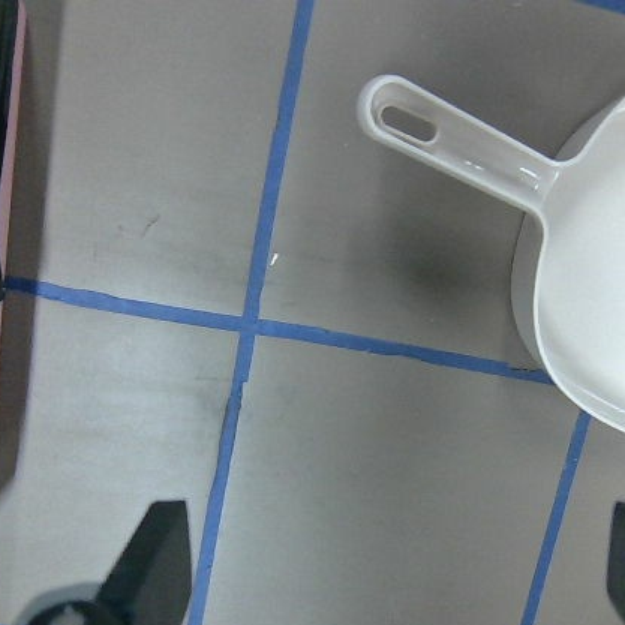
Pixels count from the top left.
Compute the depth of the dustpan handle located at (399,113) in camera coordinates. approx. 0.440 m
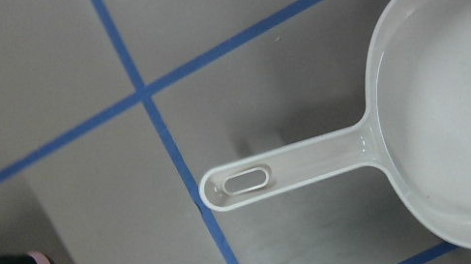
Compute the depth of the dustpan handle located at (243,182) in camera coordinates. approx. 0.366 m
